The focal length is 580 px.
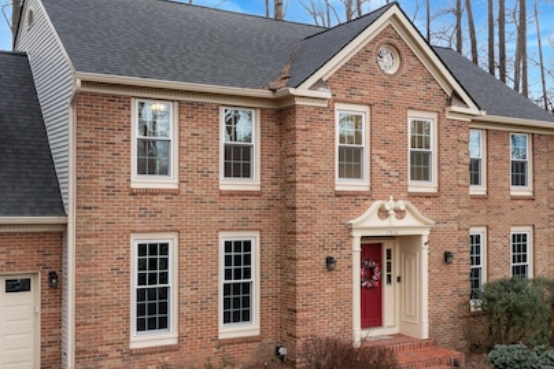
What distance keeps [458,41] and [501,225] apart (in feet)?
56.8

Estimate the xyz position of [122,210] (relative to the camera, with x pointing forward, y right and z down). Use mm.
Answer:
(11248, -2917, 503)

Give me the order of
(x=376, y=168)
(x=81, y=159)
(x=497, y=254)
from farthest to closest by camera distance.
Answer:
1. (x=497, y=254)
2. (x=376, y=168)
3. (x=81, y=159)

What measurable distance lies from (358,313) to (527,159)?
749cm

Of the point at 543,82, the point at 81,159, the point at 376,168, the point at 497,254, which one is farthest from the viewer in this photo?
the point at 543,82

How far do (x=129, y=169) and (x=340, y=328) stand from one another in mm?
5507

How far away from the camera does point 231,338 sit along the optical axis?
1200 centimetres

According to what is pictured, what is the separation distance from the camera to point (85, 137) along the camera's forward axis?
10990mm

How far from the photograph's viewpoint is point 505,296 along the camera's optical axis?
1330cm

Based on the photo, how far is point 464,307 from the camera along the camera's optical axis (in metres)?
14.0

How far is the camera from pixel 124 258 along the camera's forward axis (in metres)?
11.2

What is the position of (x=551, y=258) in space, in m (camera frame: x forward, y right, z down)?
(16.35, 8.08, 2.17)

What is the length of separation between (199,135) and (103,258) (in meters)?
3.06

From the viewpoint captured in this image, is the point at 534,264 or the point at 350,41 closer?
the point at 350,41

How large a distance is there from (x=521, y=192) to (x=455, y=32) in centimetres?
1660

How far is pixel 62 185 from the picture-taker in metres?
11.6

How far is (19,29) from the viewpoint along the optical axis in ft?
51.1

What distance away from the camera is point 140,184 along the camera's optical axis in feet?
37.5

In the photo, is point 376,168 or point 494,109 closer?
point 376,168

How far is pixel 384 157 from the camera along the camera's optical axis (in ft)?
42.9

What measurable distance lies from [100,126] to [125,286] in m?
3.03

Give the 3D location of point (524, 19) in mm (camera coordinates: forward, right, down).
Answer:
(26930, 11797, -7845)

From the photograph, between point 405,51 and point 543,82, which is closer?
point 405,51
